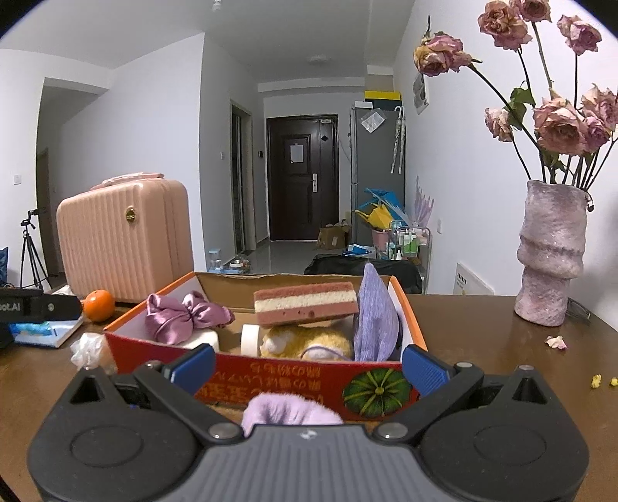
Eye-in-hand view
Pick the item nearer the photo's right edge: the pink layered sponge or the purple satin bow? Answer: the pink layered sponge
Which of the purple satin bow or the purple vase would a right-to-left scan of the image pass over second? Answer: the purple satin bow
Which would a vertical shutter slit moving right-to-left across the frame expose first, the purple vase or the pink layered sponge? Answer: the purple vase
